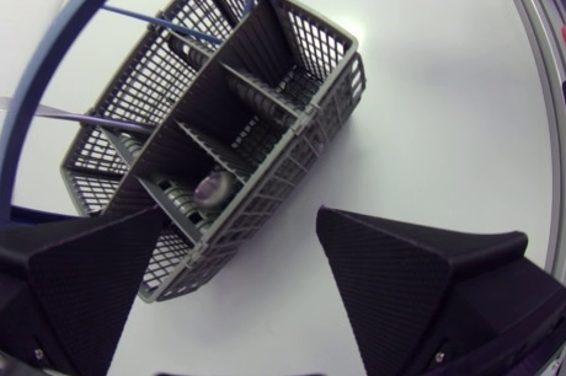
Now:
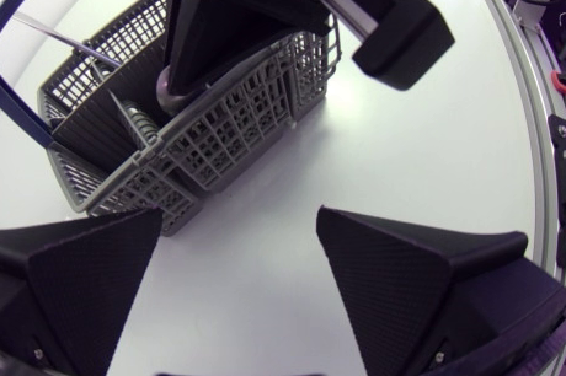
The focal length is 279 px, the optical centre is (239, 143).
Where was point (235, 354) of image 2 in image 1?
[304, 356]
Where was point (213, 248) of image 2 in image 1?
[271, 277]
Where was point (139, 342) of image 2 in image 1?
[222, 359]
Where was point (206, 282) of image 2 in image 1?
[270, 305]
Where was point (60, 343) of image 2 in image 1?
on the gripper
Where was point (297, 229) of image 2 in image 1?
hidden
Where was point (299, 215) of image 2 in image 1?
hidden
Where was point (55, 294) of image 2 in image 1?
on the gripper
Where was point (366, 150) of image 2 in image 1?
[395, 165]
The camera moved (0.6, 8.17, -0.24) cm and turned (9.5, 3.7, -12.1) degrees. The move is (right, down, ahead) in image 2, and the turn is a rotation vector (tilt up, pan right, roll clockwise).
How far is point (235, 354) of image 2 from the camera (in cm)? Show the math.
In image 1: (304, 356)
Lens distortion: too large to triangulate
Depth by eye: about 18.2 cm
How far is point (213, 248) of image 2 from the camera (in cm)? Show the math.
In image 1: (271, 277)
Lens distortion: too large to triangulate
Depth by eye: about 22.9 cm
